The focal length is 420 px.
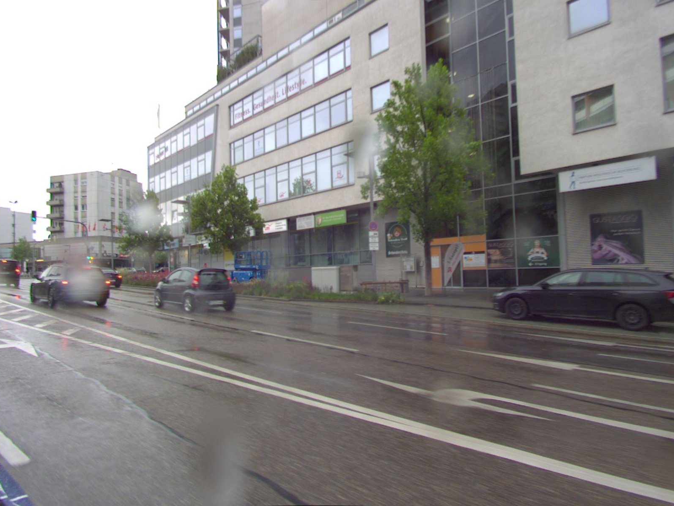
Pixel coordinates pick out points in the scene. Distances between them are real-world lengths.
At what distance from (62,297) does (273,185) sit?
2365 cm

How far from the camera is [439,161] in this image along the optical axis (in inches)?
726

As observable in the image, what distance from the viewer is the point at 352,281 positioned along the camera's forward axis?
18439 millimetres

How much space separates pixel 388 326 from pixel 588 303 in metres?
7.77

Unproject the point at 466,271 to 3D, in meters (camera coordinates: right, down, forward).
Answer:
(7.38, 1.04, 24.30)

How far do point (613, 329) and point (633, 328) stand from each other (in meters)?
0.39

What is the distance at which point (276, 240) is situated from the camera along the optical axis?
1456 inches

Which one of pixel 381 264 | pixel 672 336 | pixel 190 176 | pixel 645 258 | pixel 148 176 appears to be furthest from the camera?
pixel 148 176

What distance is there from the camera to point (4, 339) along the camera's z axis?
782cm

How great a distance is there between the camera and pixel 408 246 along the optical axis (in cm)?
2724

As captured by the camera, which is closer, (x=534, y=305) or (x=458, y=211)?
(x=534, y=305)

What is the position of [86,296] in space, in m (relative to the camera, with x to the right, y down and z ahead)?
(-8.08, 1.35, 13.17)

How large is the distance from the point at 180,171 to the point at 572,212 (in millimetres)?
39576

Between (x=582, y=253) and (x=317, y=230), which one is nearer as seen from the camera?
(x=582, y=253)

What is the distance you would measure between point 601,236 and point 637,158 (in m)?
3.71

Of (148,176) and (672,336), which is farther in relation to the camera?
(148,176)

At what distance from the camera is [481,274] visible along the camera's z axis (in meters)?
23.8

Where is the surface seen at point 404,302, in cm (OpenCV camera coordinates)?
(269, 193, 1710)

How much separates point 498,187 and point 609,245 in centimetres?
595

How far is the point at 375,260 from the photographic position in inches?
1145

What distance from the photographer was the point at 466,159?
57.6 feet

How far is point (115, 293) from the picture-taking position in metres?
13.8

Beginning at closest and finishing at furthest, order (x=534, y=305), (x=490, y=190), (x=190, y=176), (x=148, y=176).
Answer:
(x=534, y=305), (x=490, y=190), (x=190, y=176), (x=148, y=176)
